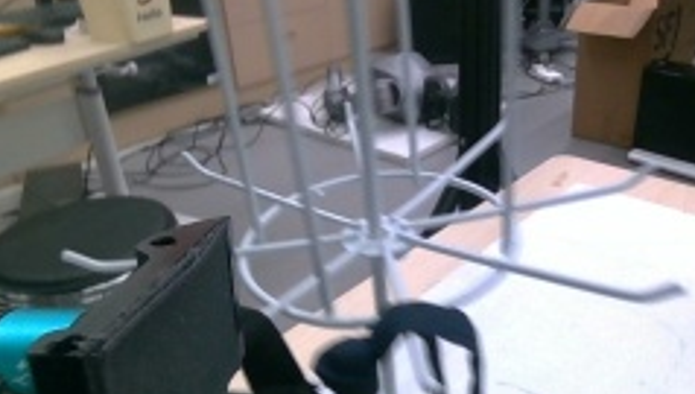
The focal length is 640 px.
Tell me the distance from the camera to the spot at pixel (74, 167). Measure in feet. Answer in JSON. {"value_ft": 8}
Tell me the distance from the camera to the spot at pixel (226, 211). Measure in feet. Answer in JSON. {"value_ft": 7}
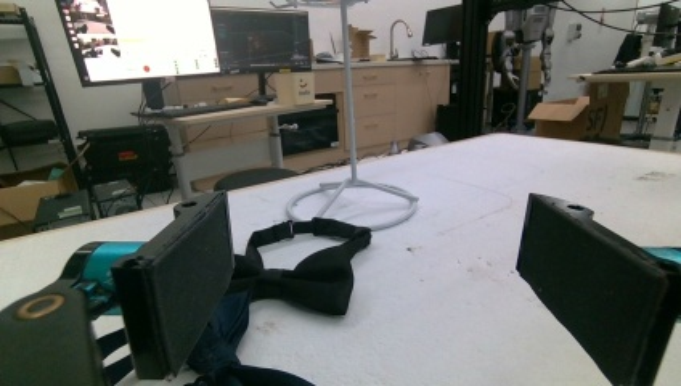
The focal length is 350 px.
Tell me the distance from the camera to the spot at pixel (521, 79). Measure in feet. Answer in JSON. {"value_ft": 11}
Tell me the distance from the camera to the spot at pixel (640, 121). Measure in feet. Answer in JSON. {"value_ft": 11}
